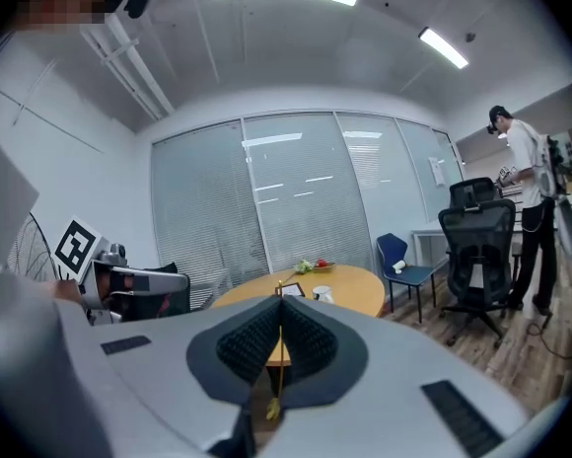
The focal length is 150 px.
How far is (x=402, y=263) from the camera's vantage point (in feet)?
4.48

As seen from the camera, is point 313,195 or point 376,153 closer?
point 313,195

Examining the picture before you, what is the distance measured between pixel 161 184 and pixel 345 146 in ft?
6.77

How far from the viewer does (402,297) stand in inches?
58.63

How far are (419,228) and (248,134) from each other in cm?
240.6

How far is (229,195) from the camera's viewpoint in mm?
1334

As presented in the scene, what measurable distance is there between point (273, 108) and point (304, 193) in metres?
1.07

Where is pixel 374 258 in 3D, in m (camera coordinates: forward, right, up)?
(1.505, 0.971, -0.326)

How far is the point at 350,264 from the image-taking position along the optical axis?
1.47 m

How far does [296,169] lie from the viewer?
142.0 centimetres

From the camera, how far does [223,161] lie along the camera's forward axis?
1.33 meters

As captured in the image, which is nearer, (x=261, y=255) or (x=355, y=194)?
(x=261, y=255)

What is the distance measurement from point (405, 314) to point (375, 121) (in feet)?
7.79

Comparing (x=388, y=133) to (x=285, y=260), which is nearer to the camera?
(x=285, y=260)

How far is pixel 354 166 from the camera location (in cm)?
150.9

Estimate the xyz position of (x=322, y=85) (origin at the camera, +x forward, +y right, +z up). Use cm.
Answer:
(149.0, 51.9, 192.3)

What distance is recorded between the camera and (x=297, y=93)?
1.43 meters

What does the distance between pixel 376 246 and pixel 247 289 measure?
4.563 ft

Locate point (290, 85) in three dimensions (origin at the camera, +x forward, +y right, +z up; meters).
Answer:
(1.423, 0.073, 1.808)

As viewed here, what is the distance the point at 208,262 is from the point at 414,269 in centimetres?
204.7

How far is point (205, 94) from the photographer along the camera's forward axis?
4.175ft
